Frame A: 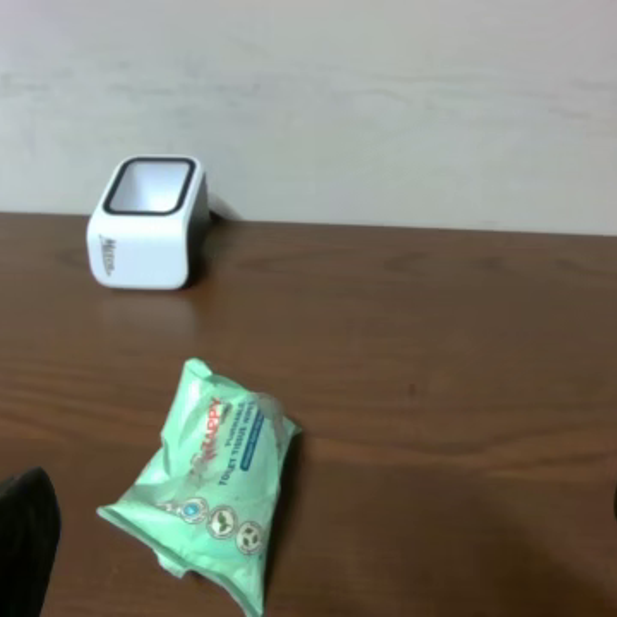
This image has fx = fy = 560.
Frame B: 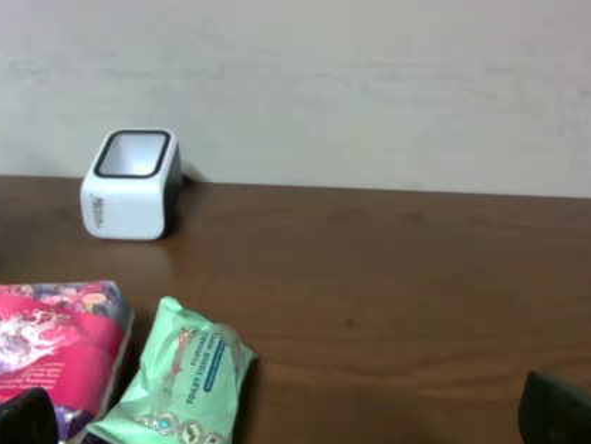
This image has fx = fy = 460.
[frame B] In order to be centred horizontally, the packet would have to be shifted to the right.
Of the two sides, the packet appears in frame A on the left.
